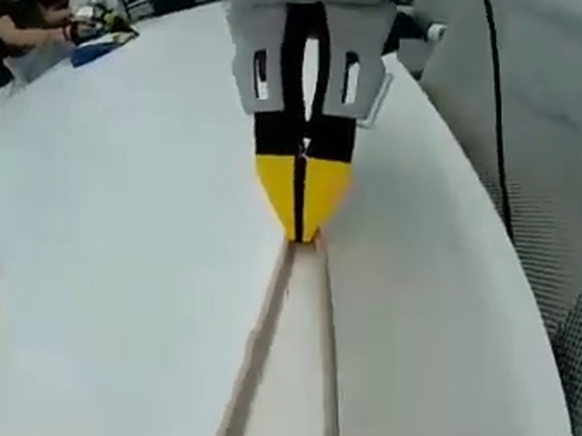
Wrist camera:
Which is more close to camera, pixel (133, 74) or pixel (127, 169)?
pixel (127, 169)
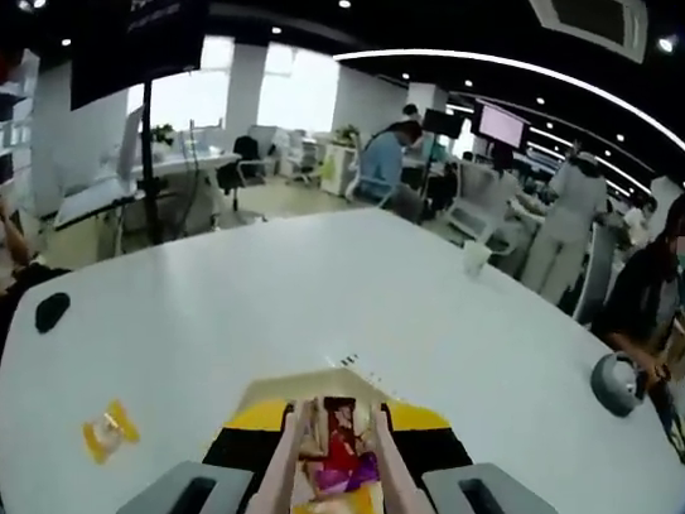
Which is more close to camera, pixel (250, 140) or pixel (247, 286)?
pixel (247, 286)
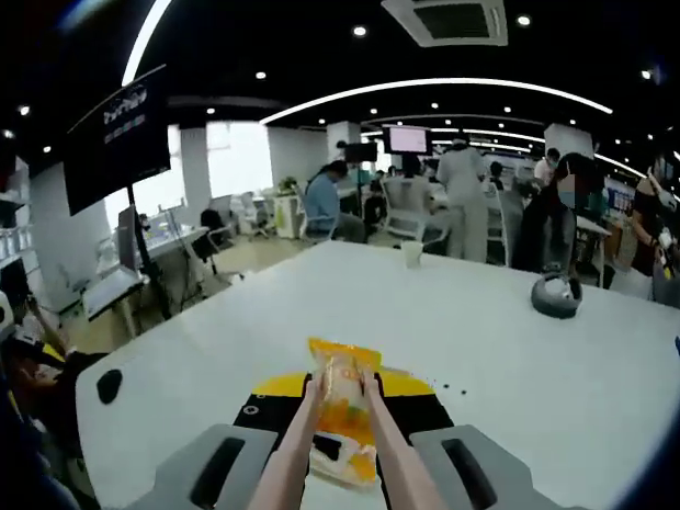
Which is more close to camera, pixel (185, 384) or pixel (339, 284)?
pixel (185, 384)
